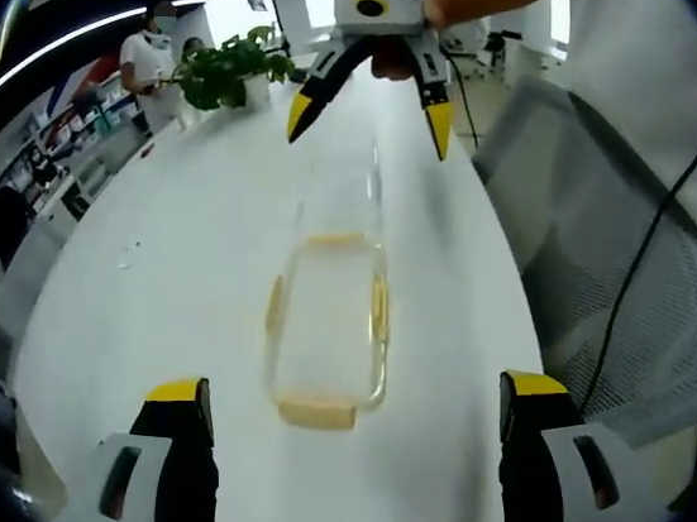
<question>Work out how far point (390,158) is from the camera's viewpoint.
A: 38in
B: 16in
C: 25in</question>
<answer>B</answer>
<question>In three-dimensional space, how far apart are point (203,278) and point (343,175)?
A: 19in
B: 10in</question>
<answer>B</answer>
<question>Does point (134,339) lie farther from the camera than point (474,85)?
A: No
B: Yes</question>
<answer>A</answer>
<question>please estimate depth for point (203,278)
A: 20in
B: 12in</question>
<answer>B</answer>
